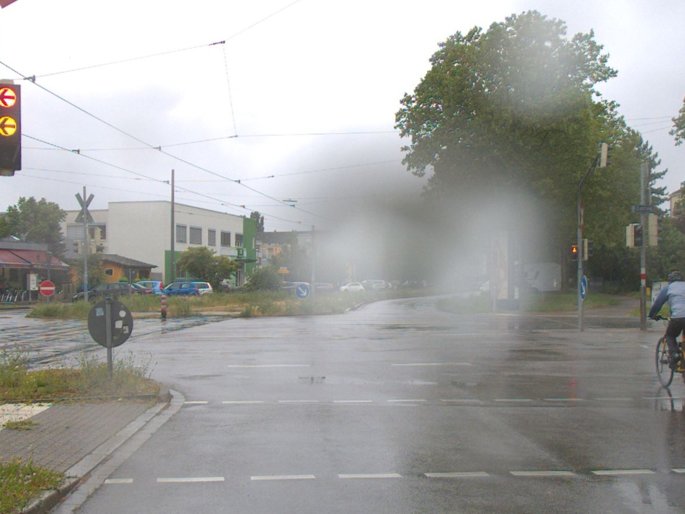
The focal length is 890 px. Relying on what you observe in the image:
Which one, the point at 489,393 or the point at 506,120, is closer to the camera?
the point at 489,393

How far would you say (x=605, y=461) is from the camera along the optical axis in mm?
7733

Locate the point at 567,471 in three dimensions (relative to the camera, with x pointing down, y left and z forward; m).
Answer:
(1.63, -1.80, 7.20)

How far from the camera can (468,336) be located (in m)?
21.8

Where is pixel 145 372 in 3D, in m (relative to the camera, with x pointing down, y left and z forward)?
(1.51, 2.72, 12.14)

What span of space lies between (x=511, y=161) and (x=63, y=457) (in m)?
44.6

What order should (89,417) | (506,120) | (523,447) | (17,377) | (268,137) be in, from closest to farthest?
(523,447) < (89,417) < (17,377) < (268,137) < (506,120)

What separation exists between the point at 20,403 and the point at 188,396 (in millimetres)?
2136

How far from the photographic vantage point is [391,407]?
10.6m

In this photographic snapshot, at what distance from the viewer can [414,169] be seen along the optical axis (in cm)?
5527

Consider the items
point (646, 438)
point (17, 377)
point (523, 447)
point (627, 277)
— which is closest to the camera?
point (523, 447)

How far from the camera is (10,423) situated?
28.2 feet

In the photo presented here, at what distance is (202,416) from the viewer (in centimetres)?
978

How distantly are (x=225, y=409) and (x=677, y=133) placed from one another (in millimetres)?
37467

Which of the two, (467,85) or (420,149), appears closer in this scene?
(467,85)

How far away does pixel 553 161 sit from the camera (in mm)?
52835

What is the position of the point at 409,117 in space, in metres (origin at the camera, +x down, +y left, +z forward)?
(-8.21, -4.11, 55.45)

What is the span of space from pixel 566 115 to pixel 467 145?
5408mm

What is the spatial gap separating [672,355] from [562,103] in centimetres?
3713

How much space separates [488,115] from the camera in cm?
5051

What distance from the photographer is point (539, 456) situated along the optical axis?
7791 millimetres

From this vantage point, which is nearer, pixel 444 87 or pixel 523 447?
pixel 523 447

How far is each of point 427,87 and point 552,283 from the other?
33432 millimetres
